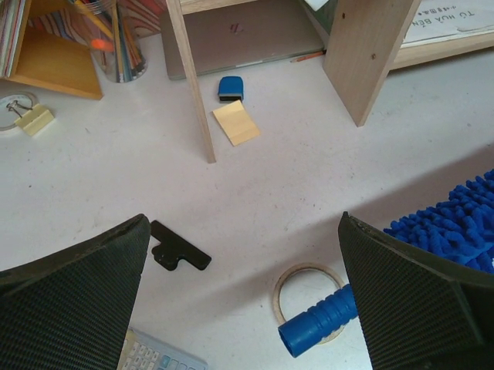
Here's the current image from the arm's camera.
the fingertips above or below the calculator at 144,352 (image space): above
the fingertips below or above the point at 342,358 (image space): above
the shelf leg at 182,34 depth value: 272 mm
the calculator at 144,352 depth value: 337 mm
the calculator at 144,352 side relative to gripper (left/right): left
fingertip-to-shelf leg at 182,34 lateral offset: left by 56 mm
